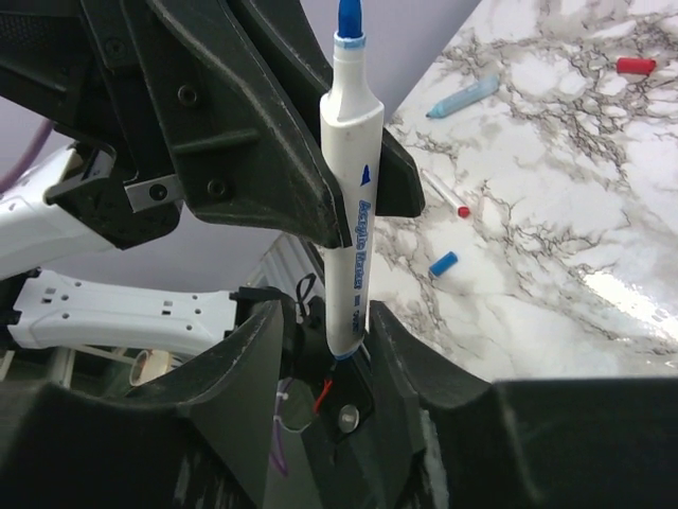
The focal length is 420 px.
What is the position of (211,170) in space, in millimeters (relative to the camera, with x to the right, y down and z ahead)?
(-41, -27, 132)

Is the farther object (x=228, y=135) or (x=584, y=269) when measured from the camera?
(x=584, y=269)

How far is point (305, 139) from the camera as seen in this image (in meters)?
0.095

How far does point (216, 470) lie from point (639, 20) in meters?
0.534

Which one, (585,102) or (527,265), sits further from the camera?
(585,102)

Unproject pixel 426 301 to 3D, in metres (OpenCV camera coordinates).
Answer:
(0.092, 0.049, 0.454)

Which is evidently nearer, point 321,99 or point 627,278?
point 321,99

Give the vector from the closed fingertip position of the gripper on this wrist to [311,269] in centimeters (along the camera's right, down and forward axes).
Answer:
(-3.9, 0.0, 48.6)

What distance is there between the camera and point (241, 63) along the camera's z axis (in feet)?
0.330

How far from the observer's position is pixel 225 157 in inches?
5.05

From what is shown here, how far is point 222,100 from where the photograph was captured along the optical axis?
117 millimetres

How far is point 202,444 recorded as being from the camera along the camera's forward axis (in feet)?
0.208

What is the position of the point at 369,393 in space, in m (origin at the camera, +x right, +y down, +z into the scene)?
(0.030, 0.149, 0.452)

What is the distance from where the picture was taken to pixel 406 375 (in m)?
0.081

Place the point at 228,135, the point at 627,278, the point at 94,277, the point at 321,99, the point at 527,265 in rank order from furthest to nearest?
the point at 94,277 > the point at 527,265 > the point at 627,278 > the point at 228,135 > the point at 321,99

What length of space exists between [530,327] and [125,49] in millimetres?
352

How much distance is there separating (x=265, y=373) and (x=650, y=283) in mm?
321

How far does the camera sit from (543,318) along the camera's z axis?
356 millimetres

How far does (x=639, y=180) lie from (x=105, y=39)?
0.390m

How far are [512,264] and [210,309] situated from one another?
304mm

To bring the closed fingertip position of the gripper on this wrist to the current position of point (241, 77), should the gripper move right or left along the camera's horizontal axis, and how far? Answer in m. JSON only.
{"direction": "left", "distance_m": 0.018}

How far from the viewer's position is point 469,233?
1.476 feet

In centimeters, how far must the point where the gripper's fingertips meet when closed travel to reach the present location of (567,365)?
26.5

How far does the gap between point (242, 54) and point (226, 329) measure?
354mm

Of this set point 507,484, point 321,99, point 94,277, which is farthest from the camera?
point 94,277

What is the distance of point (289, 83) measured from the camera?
0.348ft

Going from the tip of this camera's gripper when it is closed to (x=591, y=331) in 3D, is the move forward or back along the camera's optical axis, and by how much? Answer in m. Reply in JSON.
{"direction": "forward", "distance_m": 0.176}
